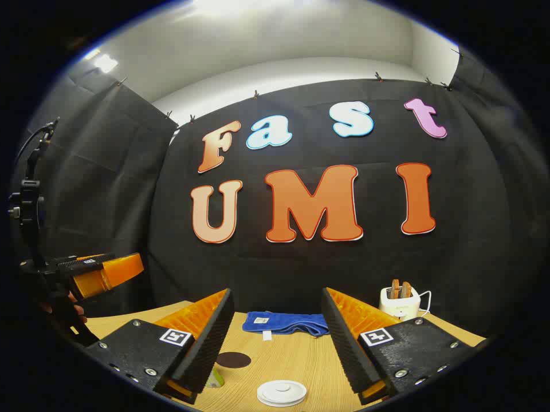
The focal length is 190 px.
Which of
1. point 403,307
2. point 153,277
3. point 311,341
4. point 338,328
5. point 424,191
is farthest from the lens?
point 153,277

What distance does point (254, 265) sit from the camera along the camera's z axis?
0.69 meters

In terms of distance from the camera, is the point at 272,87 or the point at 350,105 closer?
the point at 350,105

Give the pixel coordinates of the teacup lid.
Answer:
[281, 393]

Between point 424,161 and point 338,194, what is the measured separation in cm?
40.5

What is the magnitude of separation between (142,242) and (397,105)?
1.55 m

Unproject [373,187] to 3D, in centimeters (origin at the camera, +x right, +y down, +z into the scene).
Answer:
(35.5, -7.8, 59.3)

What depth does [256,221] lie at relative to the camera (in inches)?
28.43

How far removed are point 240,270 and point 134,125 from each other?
1206 mm

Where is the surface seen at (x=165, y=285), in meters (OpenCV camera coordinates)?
(-0.585, 0.479, 0.765)

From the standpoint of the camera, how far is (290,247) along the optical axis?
0.66 meters

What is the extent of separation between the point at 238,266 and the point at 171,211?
0.51 meters

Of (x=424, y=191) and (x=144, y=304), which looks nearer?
(x=424, y=191)

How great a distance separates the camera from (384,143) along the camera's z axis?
611 mm

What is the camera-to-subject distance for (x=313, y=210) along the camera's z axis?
2.159ft

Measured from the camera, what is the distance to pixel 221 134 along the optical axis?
961 millimetres

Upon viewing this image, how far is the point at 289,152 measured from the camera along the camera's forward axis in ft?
2.49

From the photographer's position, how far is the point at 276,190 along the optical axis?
725 mm
